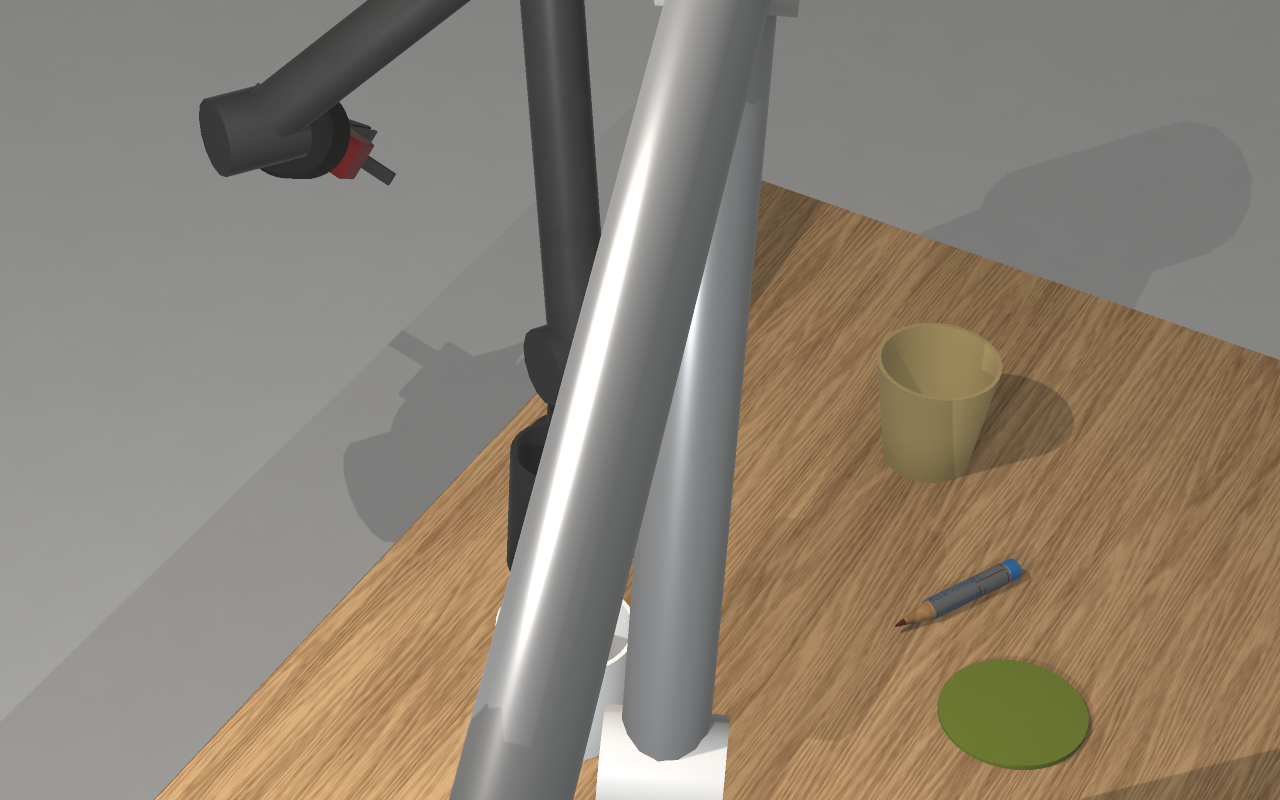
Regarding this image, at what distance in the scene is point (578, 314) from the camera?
2065 mm

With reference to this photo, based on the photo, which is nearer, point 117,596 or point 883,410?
point 883,410

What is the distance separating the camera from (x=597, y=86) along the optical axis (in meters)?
3.732

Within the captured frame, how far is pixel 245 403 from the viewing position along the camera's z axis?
3.218m

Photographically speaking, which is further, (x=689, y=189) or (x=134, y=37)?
(x=134, y=37)

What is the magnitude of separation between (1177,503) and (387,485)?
114.6 cm

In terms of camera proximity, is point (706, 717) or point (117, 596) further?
point (117, 596)

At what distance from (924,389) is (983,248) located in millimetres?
1320

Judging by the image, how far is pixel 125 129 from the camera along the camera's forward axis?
3606 millimetres

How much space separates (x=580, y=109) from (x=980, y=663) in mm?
456

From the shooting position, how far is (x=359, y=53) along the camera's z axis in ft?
6.559

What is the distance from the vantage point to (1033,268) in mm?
3482

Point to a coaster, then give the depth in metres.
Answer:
[1012, 714], 1.998 metres

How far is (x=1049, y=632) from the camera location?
6.783ft

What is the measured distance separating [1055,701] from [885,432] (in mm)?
264

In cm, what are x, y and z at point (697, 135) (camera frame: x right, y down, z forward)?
(2.7, -12.6, 144.2)

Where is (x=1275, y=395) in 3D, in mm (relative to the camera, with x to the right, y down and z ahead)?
(478, -3, 2285)

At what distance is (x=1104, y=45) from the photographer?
3.868m
